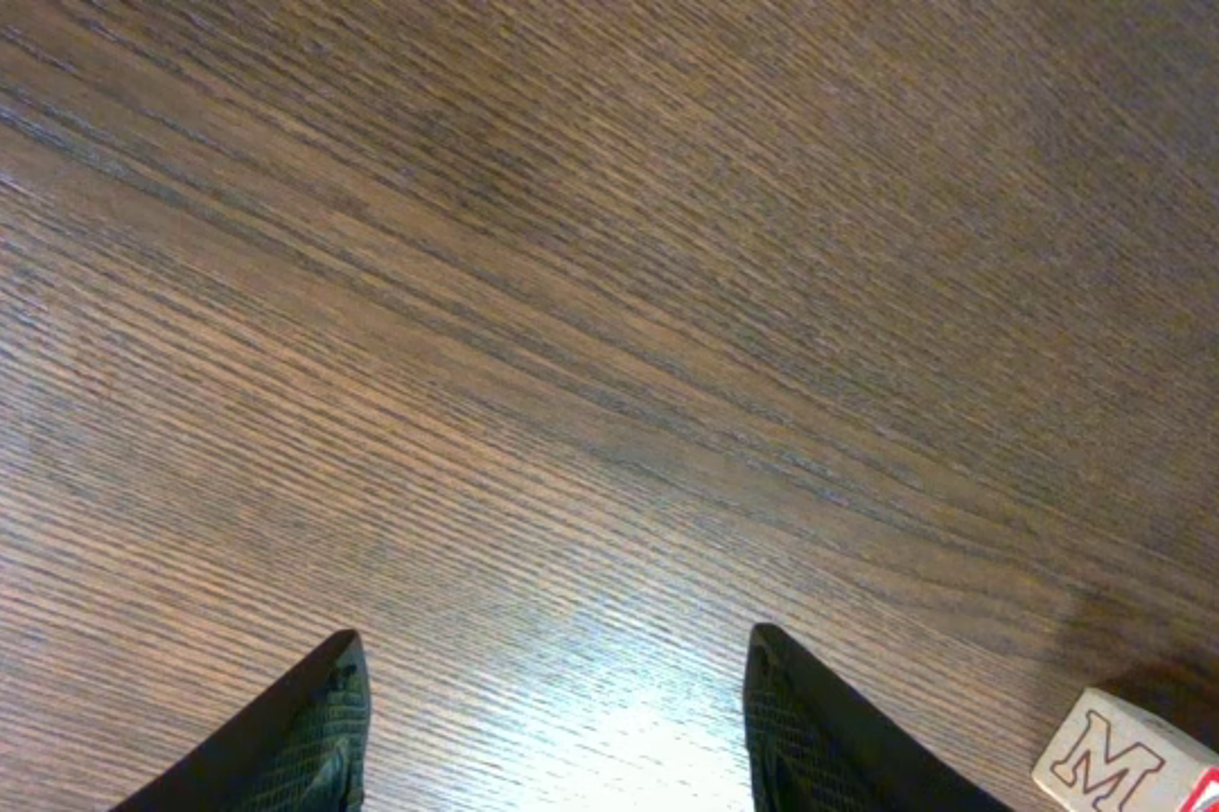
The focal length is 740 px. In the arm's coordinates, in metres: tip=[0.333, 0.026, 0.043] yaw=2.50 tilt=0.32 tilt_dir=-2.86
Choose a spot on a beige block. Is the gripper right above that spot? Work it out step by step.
Beige block: pixel (1118, 765)
Spot straight below the gripper: (504, 522)
Offset right in the image ≈ 0.149 m
Offset up in the image ≈ -0.069 m
Image right, in the arm's axes = (cos(yaw), sin(yaw)) = (cos(2.50), sin(2.50)) = (-0.801, 0.598)
Image up, in the arm's axes = (-sin(yaw), cos(yaw)) = (-0.598, -0.801)
Move = offset right × image right + offset up × image up = 0.149 × (-0.801, 0.598) + (-0.069) × (-0.598, -0.801) = (-0.078, 0.144) m
Target = tip + move = (0.333, 0.026) + (-0.078, 0.144) = (0.255, 0.170) m
Distance to move = √((-0.078)² + 0.144²) = 0.164 m
Lined up (within 0.02 m)? 0.164 ≥ 0.02, so no
